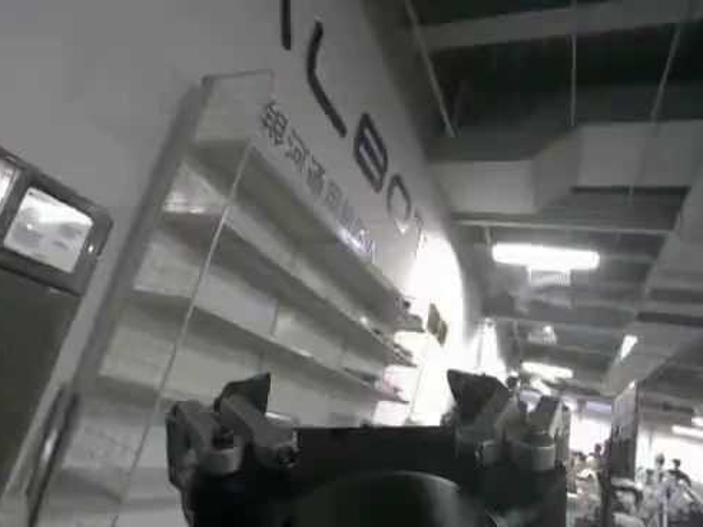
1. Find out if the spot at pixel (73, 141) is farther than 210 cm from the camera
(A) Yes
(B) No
B
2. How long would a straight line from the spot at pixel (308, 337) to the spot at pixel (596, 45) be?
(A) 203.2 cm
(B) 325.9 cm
B
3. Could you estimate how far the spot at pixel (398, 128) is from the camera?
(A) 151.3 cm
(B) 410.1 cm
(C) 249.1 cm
B
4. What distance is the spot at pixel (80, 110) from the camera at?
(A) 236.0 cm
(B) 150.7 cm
B
